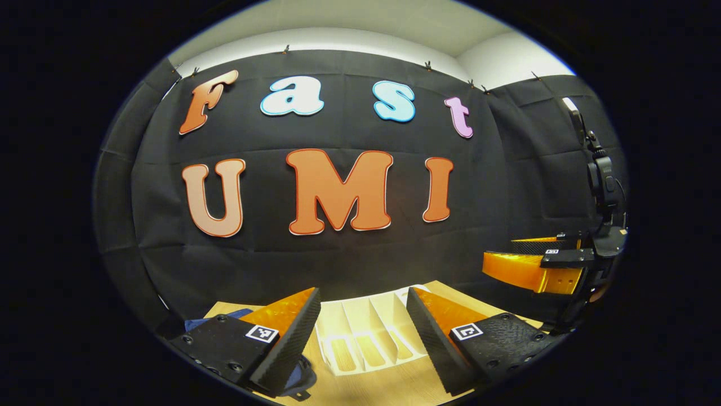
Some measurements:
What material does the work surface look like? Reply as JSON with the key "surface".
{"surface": "light wood"}
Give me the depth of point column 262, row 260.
about 596 millimeters
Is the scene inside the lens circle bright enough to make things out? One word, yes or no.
Yes
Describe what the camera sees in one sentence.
A fisheye view shows two black and orange gripper fingers over a table with a pale compartmented tray, another robot gripper on the right, and colorful letters reading "Fast UMI" on a black curtain behind.
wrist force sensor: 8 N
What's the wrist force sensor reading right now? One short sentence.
The wrist force sensor reads 8 N.
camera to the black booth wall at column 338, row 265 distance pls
about 684 millimeters
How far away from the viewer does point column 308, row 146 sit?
about 581 millimeters
